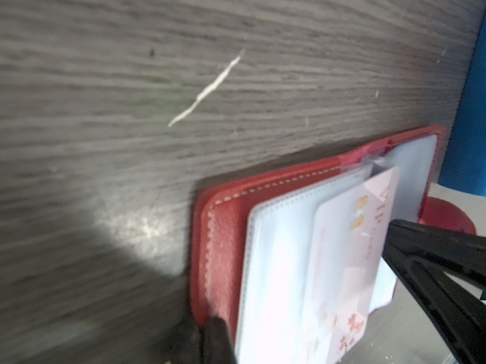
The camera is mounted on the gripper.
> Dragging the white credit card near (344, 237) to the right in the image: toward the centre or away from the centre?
away from the centre
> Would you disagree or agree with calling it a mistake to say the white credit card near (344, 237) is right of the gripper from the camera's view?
disagree
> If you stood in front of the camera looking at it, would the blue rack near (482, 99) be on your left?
yes
